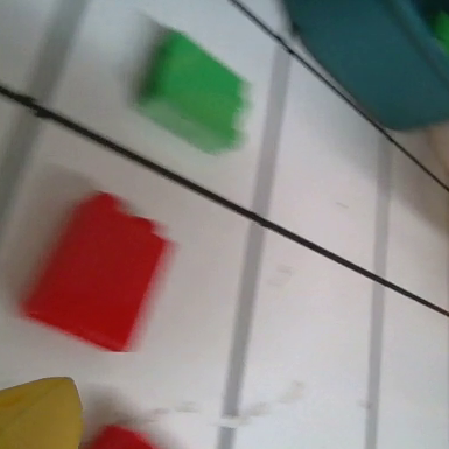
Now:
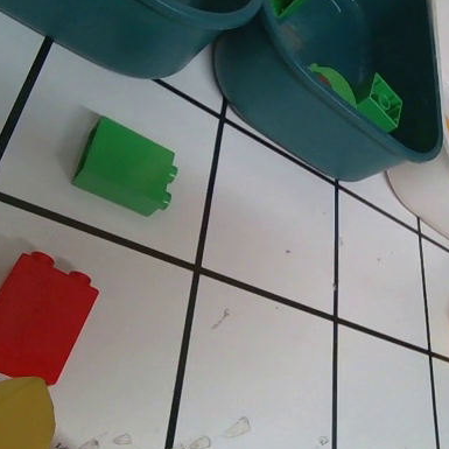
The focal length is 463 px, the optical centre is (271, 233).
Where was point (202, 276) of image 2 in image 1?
[265, 229]
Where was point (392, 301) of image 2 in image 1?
[426, 262]
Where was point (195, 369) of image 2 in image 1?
[256, 330]
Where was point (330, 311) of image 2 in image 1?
[375, 271]
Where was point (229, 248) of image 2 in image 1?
[290, 198]
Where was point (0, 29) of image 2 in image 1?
out of view
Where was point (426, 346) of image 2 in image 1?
out of view
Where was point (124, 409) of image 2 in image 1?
[190, 374]
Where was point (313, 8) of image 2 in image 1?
out of view
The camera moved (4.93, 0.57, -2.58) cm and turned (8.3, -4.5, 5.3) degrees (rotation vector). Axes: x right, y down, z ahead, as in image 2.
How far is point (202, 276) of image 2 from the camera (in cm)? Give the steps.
Same point in image 1: (265, 229)
Lens distortion: small
Corrected for the turn = (265, 229) rotated by (-8.3, 4.5, -5.3) degrees = (304, 295)
Disparity in x = 304 - 202 = 102 px
Pixels from centre = 304 - 271 = 33 px
Depth = (focal length · move right - pixels from centre · move ahead) / disparity = (463 · 4.93 - 33 · (-2.58)) / 102 = (2282.59 - (-85.14)) / 102 = 2367.73 / 102 = 23.2 cm
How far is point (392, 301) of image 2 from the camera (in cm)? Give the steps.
Same point in image 1: (426, 262)
Lens distortion: small
Corrected for the turn = (426, 262) rotated by (-8.3, 4.5, -5.3) degrees = (476, 315)
Disparity in x = 476 - 392 = 84 px
Pixels from centre = 476 - 271 = 205 px
Depth = (focal length · move right - pixels from centre · move ahead) / disparity = (463 · 4.93 - 205 · (-2.58)) / 84 = (2282.59 - (-528.9)) / 84 = 2811.49 / 84 = 33.5 cm
